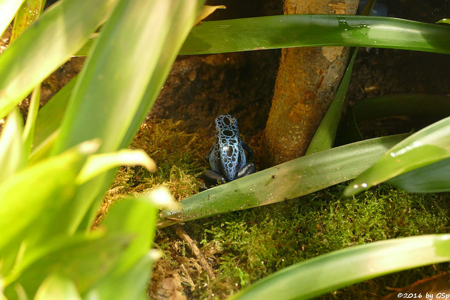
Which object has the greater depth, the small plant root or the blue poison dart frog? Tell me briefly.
The blue poison dart frog is deeper.
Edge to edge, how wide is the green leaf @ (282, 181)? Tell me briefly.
Around 17 millimetres, I'd say.
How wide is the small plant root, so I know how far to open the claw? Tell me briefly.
Just about 4 millimetres.
